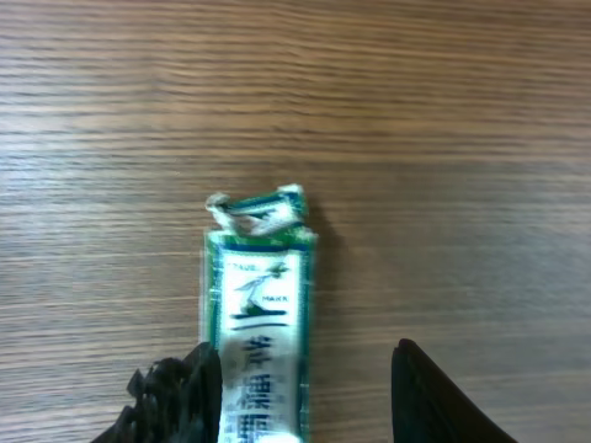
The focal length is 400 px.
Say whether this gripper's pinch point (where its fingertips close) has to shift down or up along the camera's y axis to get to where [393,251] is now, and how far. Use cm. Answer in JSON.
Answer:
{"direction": "up", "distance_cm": 2.3}

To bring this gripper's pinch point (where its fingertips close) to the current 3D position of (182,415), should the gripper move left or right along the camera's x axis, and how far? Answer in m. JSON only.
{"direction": "left", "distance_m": 0.021}

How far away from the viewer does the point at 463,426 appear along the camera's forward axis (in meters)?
0.061

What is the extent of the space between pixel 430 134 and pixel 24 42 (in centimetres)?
13.9

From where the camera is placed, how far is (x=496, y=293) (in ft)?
0.478

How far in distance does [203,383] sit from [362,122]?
0.101 metres

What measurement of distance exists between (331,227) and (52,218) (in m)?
0.092

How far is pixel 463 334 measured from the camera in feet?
0.475

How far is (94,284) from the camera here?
5.21 inches

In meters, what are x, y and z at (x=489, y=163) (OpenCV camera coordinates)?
(0.072, -0.022, 0.145)

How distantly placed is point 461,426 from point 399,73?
118 millimetres

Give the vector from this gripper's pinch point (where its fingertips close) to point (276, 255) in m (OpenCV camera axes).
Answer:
(-0.007, -0.025, 0.011)

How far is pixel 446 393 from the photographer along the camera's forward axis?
6.9 centimetres

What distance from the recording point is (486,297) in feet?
0.477

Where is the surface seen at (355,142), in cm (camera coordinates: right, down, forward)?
(2.1, -2.8, 14.0)

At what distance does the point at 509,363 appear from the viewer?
14.6 centimetres

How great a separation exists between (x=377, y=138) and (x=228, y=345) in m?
0.086

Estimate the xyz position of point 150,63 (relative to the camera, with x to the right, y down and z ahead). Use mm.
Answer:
(-48, -52, 134)

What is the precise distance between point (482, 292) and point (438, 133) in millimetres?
61

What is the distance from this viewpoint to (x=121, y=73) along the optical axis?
133 mm

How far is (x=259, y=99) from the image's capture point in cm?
13.7

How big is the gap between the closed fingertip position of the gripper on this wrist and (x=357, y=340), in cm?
5.0
